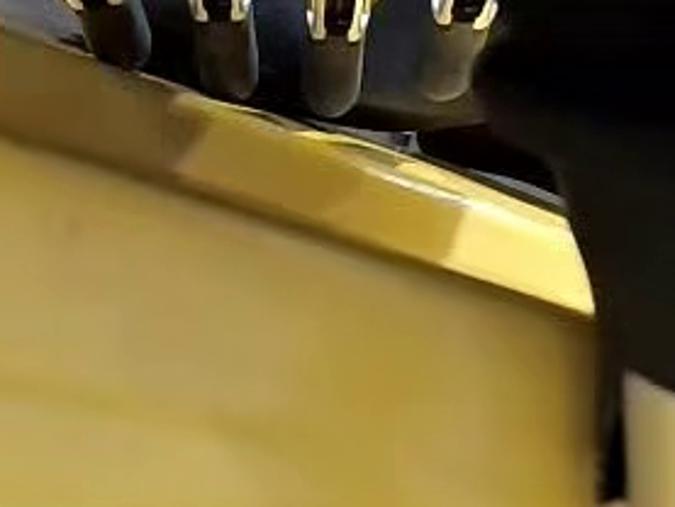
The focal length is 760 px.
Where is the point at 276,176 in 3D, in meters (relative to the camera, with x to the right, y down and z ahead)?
(-0.007, -0.009, 0.090)

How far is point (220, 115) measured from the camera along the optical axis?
0.288 ft

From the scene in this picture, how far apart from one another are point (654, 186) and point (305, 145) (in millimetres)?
44

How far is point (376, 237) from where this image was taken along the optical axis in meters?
0.096

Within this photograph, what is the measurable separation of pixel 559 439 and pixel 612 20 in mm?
67

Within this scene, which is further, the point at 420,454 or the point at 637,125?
the point at 420,454

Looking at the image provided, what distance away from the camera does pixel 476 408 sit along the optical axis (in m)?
0.102

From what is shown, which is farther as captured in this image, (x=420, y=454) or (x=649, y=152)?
(x=420, y=454)

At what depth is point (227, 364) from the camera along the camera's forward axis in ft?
0.295

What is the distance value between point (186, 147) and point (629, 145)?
4.8 centimetres

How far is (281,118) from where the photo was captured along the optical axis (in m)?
0.146

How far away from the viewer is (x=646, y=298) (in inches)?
2.61

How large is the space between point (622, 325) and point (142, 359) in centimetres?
5.0

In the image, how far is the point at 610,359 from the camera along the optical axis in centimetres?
8.2

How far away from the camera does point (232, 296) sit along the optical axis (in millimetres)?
89

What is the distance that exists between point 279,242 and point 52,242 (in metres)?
0.026

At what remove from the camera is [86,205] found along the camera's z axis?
0.271ft

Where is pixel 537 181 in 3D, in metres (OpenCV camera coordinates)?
(0.038, -0.014, 0.152)

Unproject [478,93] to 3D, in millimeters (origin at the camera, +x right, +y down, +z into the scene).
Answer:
(12, -14, 66)
